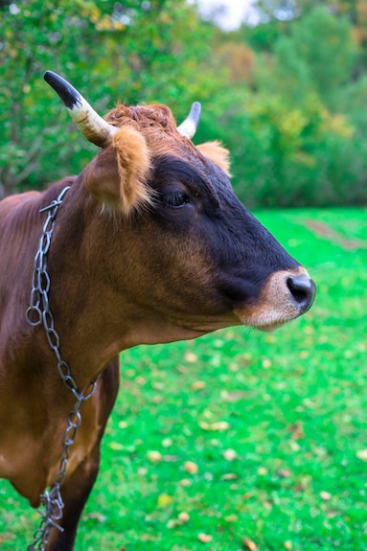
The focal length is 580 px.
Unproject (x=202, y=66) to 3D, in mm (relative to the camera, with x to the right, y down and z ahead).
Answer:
(668, -7285, 20095)

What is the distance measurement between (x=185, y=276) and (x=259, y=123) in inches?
861

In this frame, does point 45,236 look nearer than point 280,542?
Yes

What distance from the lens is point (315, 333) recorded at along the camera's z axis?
26.5 ft

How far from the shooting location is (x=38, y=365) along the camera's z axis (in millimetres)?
2488

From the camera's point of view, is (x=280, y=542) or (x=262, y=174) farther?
(x=262, y=174)

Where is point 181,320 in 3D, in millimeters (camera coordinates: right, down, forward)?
(-8, 181, 2321)

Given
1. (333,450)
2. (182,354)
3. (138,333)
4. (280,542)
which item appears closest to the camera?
(138,333)

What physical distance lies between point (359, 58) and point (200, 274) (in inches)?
1766

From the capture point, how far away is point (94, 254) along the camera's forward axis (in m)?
2.29

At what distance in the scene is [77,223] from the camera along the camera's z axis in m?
2.34

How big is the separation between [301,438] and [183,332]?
11.2 ft

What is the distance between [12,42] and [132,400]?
3737 millimetres

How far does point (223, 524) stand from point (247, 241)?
2.76 metres

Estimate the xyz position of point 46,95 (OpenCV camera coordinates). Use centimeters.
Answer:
(-143, -188, 602)

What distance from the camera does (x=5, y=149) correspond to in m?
4.90

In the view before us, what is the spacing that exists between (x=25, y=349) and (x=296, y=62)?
3201cm

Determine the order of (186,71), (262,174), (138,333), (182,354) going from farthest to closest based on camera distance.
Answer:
1. (262,174)
2. (186,71)
3. (182,354)
4. (138,333)

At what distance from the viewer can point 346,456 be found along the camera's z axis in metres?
5.00

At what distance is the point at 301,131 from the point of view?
25.5 meters

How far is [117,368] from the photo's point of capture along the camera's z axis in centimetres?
321

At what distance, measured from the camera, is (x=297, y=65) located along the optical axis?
31.2 metres
